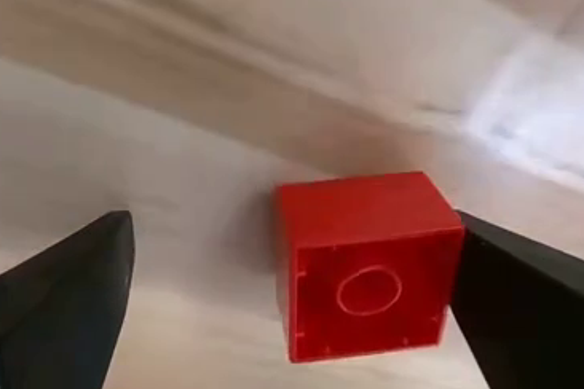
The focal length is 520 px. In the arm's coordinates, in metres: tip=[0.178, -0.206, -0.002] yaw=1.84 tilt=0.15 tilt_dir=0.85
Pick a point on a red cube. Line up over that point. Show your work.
Red cube: at (370, 228)
Going straight down, the gripper lands at: (291, 232)
Offset right in the image ≈ 0.012 m
Offset up in the image ≈ 0.009 m
Image right, in the arm's axes = (cos(yaw), sin(yaw)) = (cos(1.84), sin(1.84)) = (-0.266, 0.964)
Image up, in the arm's axes = (-sin(yaw), cos(yaw)) = (-0.964, -0.266)
Move = offset right × image right + offset up × image up = 0.012 × (-0.266, 0.964) + 0.009 × (-0.964, -0.266) = (-0.012, 0.009) m
Target = tip + move = (0.178, -0.206) + (-0.012, 0.009) = (0.166, -0.197) m
Distance to move = √((-0.012)² + 0.009²) = 0.015 m
Lined up before the move (within 0.02 m)? 0.015 < 0.02, so yes
